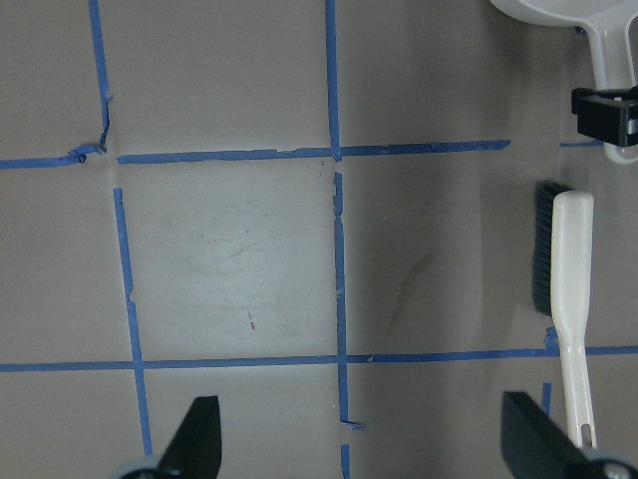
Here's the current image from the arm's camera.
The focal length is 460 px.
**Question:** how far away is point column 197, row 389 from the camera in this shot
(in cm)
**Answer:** 55.1 centimeters

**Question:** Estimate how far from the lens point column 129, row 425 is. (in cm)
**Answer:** 56.2 centimeters

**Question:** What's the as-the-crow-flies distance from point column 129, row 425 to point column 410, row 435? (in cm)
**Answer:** 34.2 centimeters

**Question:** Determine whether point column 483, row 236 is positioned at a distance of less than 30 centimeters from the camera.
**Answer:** no

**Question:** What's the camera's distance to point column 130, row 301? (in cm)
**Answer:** 53.0 centimeters

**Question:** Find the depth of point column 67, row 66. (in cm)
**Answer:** 47.7 centimeters

